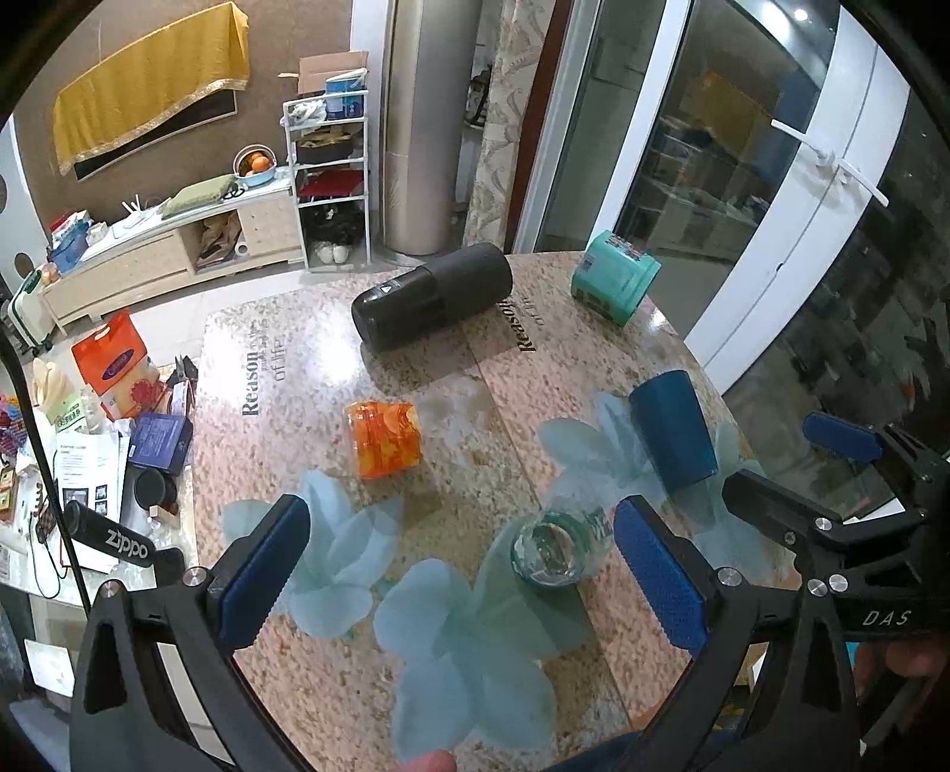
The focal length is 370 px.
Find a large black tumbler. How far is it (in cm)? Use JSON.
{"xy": [431, 294], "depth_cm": 36.6}
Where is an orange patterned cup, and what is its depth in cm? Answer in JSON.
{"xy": [386, 438], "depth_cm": 27.7}
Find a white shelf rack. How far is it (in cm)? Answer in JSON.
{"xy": [327, 179], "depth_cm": 138.6}
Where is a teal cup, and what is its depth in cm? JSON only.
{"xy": [615, 277], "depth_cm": 41.2}
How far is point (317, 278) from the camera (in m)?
1.552
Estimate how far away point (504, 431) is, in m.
0.361
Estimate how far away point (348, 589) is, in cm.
25.9
